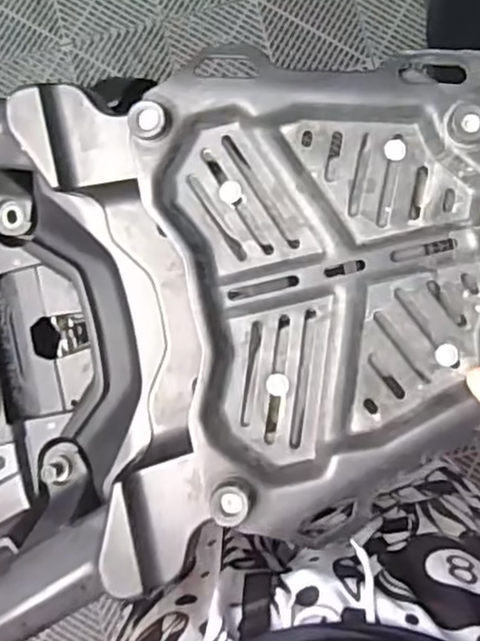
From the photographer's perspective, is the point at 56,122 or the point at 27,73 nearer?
the point at 56,122

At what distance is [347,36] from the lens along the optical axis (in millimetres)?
1334

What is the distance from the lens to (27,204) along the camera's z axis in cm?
52.6

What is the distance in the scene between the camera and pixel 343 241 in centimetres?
40.9

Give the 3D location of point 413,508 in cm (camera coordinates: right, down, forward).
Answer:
(16.9, 17.5, 68.7)

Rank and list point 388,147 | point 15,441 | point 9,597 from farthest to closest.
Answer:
1. point 15,441
2. point 9,597
3. point 388,147

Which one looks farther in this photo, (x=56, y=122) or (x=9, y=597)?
(x=9, y=597)

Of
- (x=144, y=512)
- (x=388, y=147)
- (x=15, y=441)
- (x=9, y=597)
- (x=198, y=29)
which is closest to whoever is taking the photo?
(x=388, y=147)

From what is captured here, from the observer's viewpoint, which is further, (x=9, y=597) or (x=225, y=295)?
(x=9, y=597)

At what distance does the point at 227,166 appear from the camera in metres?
0.42

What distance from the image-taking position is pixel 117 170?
430 millimetres

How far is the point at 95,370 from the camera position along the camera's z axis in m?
0.51

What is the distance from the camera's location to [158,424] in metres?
0.47

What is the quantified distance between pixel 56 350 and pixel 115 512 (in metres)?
0.16

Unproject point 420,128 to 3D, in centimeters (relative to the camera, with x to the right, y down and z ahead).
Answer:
(11.0, -11.6, 39.4)

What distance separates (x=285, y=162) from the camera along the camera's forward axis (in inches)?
16.11

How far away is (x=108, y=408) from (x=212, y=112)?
227mm

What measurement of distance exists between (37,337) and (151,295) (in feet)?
0.43

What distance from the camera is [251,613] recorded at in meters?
0.57

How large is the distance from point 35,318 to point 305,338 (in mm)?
233

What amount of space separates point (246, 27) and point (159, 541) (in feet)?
3.76

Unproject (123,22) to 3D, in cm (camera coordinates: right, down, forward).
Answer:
(-24.4, -61.8, 134.9)

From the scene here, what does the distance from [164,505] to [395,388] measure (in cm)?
15.7
